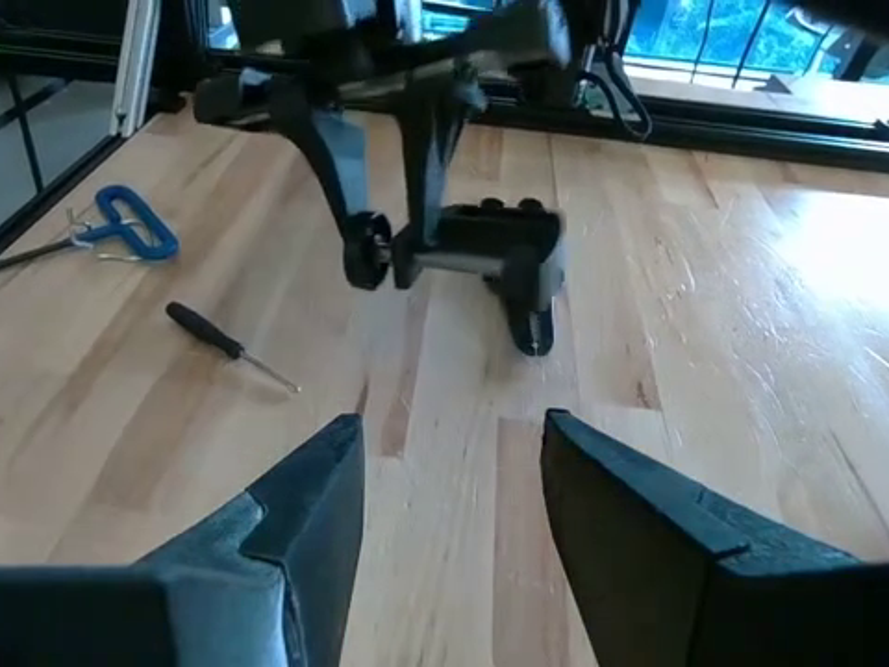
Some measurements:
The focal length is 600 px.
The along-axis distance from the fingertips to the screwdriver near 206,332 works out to 211 millimetres.
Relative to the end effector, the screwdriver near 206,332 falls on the left.
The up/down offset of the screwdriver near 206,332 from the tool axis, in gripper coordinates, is 58 millimetres down.
